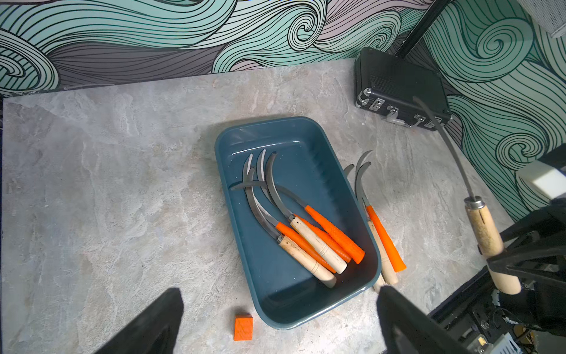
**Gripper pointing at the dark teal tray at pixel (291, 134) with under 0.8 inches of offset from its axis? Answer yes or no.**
No.

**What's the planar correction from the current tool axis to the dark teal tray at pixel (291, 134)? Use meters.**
Right 0.028 meters; down 0.041 meters.

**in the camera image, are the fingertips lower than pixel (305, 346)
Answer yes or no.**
No.

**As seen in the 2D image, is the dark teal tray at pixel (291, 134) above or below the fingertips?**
Above.

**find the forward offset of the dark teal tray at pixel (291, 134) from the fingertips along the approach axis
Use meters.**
~0.417 meters.

